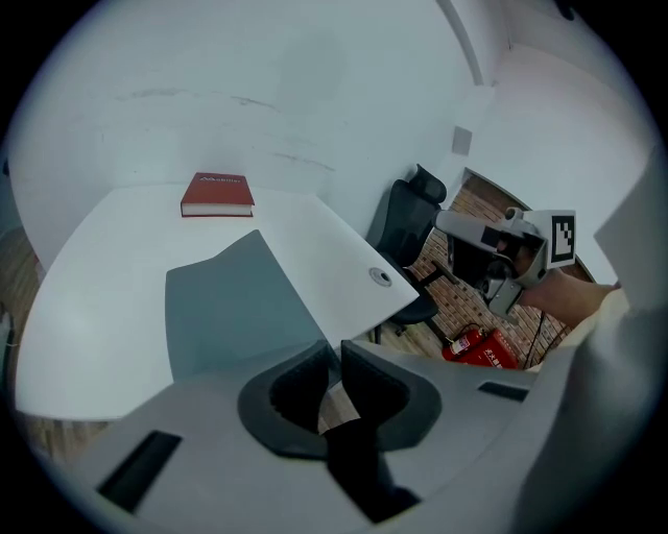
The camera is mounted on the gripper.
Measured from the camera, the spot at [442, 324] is 136.6 centimeters away.
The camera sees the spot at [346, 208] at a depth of 84.0 centimeters.
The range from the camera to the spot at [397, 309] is 31.3 centimeters.
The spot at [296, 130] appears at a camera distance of 44.8 centimeters.
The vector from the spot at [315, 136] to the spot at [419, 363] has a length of 69.8 centimeters.
